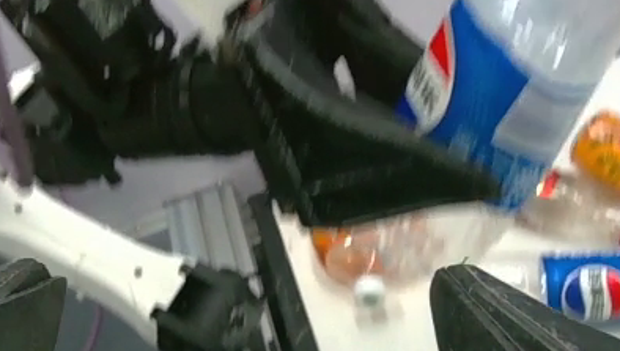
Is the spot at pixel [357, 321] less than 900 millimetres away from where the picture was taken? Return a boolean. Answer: True
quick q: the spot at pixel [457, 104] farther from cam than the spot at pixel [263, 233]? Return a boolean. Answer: False
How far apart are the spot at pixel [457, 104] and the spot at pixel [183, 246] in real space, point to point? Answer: 585 millimetres
